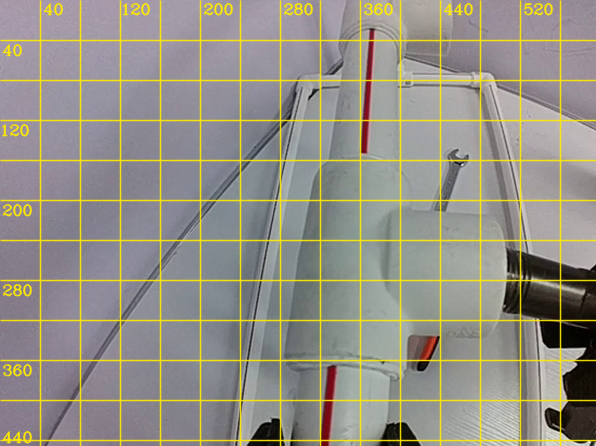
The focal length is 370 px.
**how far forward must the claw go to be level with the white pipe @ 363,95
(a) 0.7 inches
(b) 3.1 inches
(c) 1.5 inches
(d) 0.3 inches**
b

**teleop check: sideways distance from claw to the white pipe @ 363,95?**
right 0.4 inches

